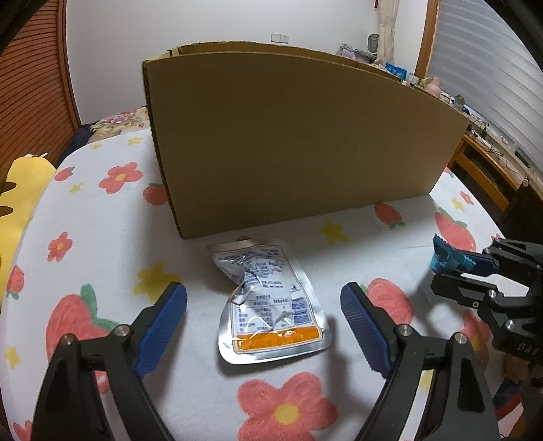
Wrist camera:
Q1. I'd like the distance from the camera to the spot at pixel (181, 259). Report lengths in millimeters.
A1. 141

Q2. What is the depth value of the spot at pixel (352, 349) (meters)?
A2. 0.111

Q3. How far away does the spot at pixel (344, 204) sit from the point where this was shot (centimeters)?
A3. 18.7

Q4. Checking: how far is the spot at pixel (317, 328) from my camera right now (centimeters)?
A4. 11.6

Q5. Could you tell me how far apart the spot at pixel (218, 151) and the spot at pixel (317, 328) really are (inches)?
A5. 4.5

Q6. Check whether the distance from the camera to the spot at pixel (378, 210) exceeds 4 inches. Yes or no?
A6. Yes

